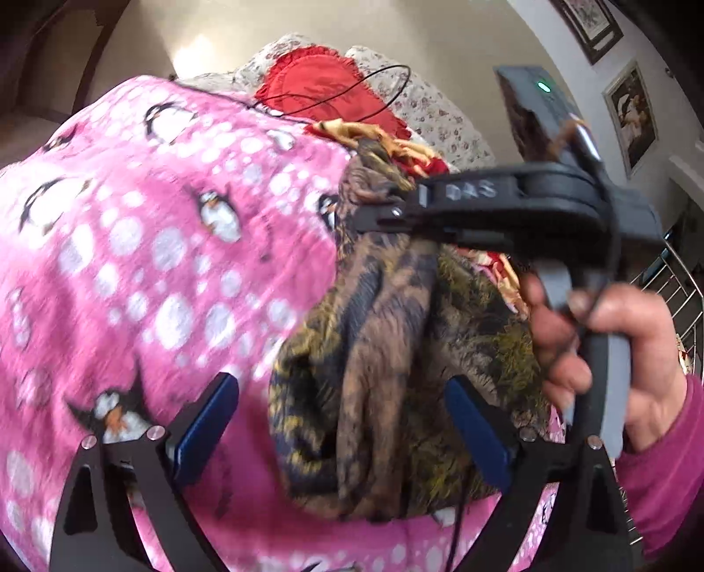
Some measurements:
> Distance between point x=241, y=416 and point x=239, y=456 please
A. 8.8 cm B. 1.9 cm C. 4.1 cm
B
> the camera and point x=225, y=252 more than 10 cm apart?
A. Yes B. No
A
> What's the camera's distance to point x=459, y=122?
A. 75.5 cm B. 357.4 cm C. 164.2 cm D. 34.7 cm
A
> camera to point x=533, y=305 distance pls
A. 17.8 cm B. 10.4 cm
B
> Looking at this photo, what's the depth of point x=295, y=438?
A. 31.5 cm B. 9.9 cm C. 17.7 cm
B
